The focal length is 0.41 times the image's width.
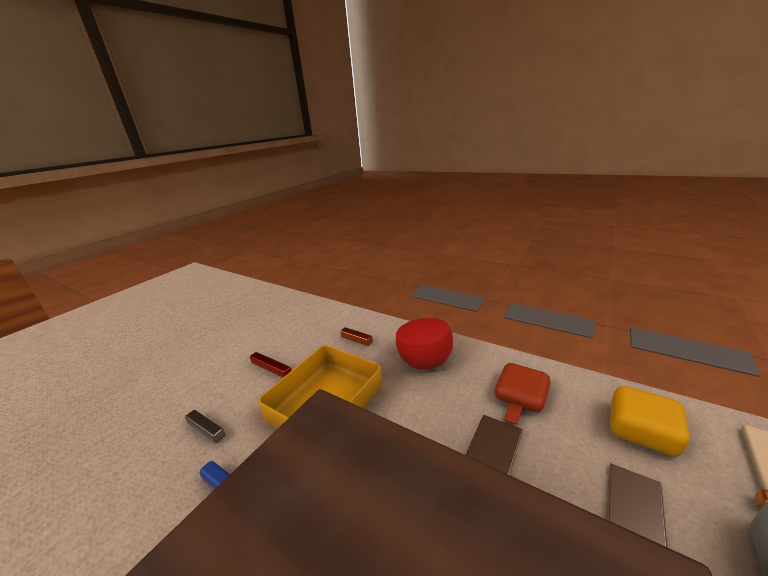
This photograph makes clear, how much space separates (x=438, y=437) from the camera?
1.185ft

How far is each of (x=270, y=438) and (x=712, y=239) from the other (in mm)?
3687

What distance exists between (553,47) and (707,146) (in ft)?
8.13

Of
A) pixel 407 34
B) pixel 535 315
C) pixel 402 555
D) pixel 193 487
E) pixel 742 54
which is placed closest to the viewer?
pixel 402 555

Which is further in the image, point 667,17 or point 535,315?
point 667,17

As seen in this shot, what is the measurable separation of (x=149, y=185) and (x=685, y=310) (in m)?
4.94

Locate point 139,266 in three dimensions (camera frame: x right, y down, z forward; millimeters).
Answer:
(-2269, -200, 3093)

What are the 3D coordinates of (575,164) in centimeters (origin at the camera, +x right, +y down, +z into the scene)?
(304.6, -196.4, 530.0)

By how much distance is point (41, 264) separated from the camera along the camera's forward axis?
123.40 inches

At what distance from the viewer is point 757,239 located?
8.549 feet

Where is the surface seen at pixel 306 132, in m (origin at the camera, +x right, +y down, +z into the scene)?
(-1.296, -2.600, 5.571)

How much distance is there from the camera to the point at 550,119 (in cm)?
522.2

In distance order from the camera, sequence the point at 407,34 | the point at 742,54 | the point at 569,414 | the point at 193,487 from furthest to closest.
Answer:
the point at 407,34, the point at 742,54, the point at 569,414, the point at 193,487

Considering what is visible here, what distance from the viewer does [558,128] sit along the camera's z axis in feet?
17.11

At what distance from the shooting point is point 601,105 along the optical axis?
4827 millimetres

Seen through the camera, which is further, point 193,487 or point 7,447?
point 7,447

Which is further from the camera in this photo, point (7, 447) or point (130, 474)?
point (7, 447)

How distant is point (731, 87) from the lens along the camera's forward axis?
13.474 ft

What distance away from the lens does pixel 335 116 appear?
20.181ft

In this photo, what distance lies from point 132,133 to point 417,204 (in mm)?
3259

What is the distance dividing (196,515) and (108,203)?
4.49 m

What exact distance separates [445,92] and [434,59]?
551mm

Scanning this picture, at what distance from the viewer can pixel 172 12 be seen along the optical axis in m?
3.62
